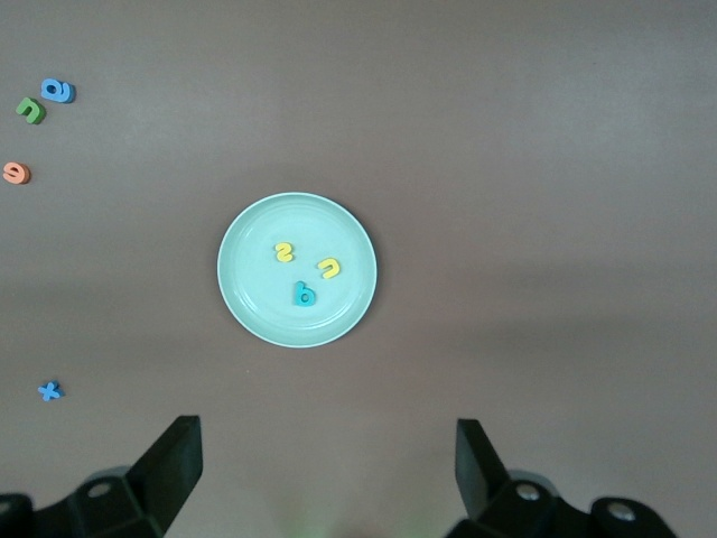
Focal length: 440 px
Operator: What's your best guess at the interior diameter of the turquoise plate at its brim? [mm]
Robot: 187
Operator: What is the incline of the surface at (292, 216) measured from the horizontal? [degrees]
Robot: 10
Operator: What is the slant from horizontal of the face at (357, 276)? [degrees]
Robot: 18
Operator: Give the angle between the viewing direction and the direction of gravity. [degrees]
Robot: 12
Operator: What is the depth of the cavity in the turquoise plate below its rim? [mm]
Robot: 16
